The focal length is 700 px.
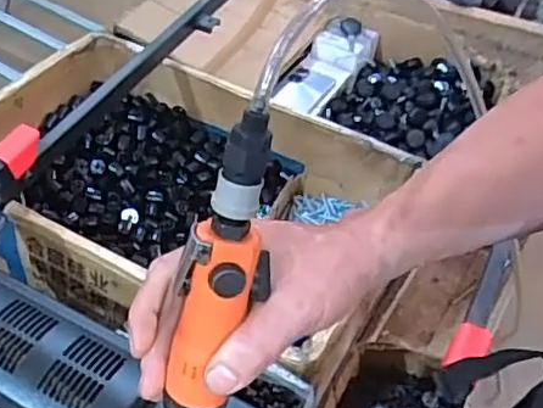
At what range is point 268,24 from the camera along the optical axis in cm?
112.7

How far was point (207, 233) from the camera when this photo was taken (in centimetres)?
37.7

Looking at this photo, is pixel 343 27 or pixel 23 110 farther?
pixel 343 27

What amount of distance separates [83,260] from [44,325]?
0.155m

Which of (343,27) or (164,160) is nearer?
(164,160)

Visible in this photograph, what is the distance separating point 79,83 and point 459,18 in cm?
59.4

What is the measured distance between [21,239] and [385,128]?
1.771ft

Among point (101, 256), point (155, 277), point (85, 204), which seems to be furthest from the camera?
point (85, 204)

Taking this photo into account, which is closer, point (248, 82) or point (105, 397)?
point (105, 397)

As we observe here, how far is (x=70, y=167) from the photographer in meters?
0.943

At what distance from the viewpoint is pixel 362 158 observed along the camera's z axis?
90.4 cm

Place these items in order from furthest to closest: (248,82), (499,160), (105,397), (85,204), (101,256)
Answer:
(248,82) → (85,204) → (101,256) → (105,397) → (499,160)

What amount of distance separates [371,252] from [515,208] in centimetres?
10.9

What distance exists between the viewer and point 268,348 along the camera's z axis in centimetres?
39.4

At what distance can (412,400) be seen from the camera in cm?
81.3

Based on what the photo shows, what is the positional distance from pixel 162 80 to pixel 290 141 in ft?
0.726

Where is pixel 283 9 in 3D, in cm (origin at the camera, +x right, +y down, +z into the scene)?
(1.7, -31.5, 115.1)

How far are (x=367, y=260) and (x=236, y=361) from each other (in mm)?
101

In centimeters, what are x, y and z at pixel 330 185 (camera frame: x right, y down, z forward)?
(7.7, -2.4, 95.4)

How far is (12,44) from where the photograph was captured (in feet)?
8.019

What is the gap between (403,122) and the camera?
105.0cm

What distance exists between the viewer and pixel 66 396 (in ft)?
1.740

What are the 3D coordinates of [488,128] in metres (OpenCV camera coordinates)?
(0.142, -0.050, 0.486)
